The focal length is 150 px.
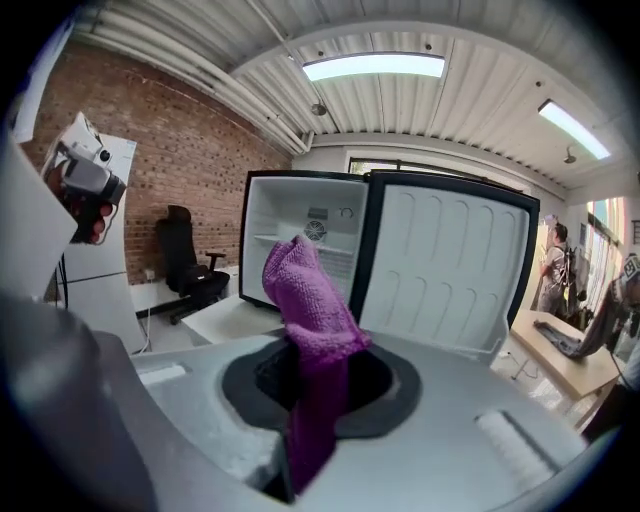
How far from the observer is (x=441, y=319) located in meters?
0.259

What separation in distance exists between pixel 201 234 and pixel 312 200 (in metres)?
1.672

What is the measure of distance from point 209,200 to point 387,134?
2.745 metres

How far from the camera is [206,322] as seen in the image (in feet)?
1.143

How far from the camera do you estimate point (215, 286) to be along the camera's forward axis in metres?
1.270

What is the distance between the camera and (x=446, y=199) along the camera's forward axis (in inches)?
9.42

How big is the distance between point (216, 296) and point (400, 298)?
163.4 centimetres

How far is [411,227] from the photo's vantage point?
27.6 centimetres

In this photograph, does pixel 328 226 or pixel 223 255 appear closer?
pixel 328 226

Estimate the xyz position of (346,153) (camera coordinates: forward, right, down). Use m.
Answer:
(2.372, 0.411, -1.740)

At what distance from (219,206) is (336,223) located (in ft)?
5.909

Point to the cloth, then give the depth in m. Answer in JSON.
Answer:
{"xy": [308, 301], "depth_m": 0.087}

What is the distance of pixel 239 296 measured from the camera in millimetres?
505

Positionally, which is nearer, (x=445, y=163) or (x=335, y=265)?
(x=335, y=265)

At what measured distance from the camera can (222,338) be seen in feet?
1.021

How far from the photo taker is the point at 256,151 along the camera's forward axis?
191.6cm

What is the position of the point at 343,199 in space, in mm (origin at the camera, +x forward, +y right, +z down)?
(550, 77, -199)

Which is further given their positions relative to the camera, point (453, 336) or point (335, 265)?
point (335, 265)
